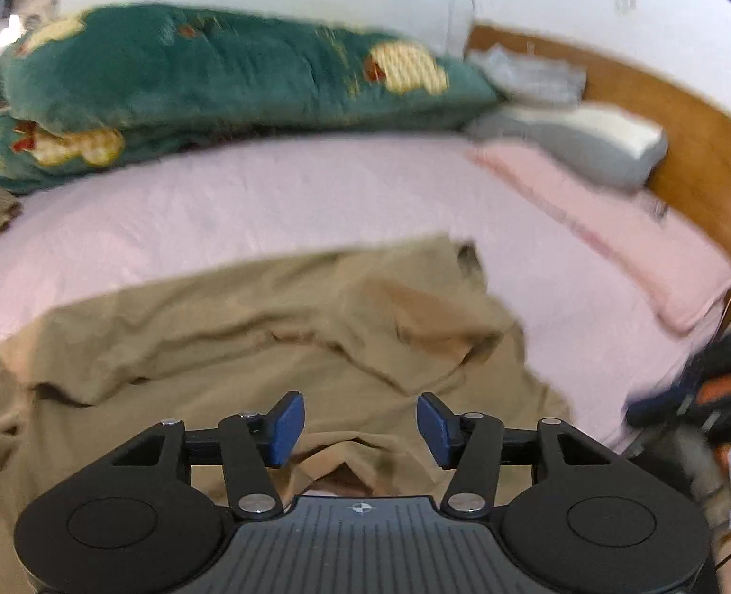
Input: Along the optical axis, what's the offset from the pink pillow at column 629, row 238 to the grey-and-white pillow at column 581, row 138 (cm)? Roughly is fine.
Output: 16cm behind.
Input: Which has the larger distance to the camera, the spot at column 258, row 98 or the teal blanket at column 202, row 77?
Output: The spot at column 258, row 98.
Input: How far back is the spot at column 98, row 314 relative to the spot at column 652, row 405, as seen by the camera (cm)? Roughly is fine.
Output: Approximately 10cm.
